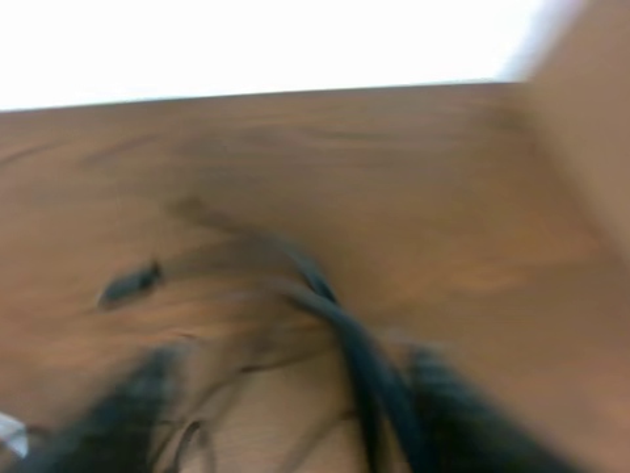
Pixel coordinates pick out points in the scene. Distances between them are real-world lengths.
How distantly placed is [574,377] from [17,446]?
58.1 centimetres

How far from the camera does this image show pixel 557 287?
1.881 ft

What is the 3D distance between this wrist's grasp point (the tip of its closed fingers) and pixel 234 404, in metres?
0.351

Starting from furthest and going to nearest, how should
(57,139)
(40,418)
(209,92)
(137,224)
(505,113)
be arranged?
(505,113) → (209,92) → (57,139) → (137,224) → (40,418)

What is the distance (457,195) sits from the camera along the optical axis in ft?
2.036

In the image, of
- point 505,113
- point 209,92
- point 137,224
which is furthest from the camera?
point 505,113

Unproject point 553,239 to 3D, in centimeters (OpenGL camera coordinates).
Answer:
(32.7, -0.5, -61.4)

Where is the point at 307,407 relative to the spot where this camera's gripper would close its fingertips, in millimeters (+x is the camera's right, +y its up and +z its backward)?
(0, -137, -333)

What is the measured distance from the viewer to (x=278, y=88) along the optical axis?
2.076 feet

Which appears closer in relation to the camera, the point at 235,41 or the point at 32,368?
the point at 32,368

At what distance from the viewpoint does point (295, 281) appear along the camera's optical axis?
1.625 ft

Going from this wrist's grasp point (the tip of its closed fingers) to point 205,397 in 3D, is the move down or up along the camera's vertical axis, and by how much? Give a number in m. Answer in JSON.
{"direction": "down", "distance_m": 0.123}

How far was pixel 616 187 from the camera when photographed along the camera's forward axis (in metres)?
0.641

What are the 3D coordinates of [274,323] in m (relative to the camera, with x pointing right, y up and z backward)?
(-0.045, -0.095, -0.464)

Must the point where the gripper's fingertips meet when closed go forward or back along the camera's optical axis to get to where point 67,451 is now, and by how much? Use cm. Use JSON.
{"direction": "back", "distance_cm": 4.1}

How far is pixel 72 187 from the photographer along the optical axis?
49.2 cm

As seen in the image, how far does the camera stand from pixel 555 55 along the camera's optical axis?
705 millimetres

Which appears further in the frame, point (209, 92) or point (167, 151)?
point (209, 92)

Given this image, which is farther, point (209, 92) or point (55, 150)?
point (209, 92)

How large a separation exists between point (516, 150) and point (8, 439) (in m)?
0.750

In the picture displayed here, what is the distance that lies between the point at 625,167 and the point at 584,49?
0.187m

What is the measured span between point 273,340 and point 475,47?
0.538 m

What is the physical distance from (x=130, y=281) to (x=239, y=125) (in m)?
0.271

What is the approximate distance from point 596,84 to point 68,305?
76.0 cm

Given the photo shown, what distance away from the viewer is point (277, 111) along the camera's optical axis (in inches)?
24.78

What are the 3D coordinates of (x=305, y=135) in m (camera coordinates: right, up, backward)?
(-0.016, 0.145, -0.615)

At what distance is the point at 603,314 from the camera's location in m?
0.565
